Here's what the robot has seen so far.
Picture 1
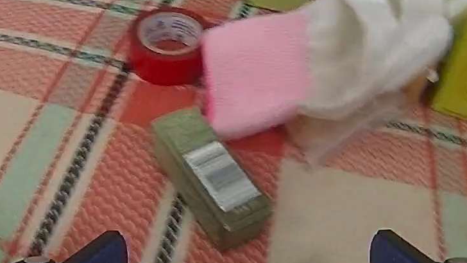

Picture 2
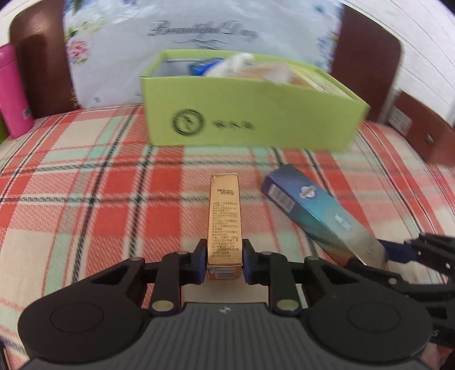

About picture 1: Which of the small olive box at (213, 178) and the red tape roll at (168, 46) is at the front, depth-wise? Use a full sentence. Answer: Between the red tape roll at (168, 46) and the small olive box at (213, 178), the nearer to the camera turns out to be the small olive box.
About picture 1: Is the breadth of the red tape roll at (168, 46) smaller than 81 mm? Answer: Yep
